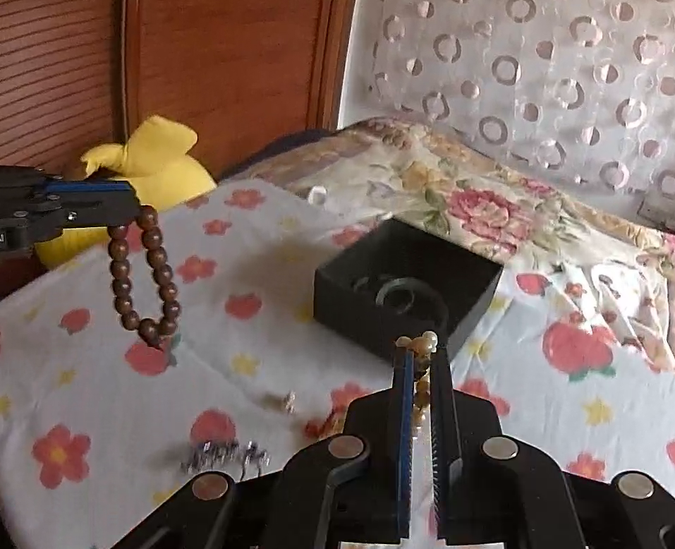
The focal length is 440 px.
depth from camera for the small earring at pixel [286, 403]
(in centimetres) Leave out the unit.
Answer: 32.4
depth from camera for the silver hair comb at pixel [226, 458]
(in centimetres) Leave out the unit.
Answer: 28.5
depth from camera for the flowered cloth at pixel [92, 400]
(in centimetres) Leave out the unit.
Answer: 30.7
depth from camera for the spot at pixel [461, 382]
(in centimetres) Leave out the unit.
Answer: 35.0
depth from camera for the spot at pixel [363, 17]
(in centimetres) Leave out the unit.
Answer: 210.0
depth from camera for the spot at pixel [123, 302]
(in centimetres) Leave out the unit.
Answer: 24.6
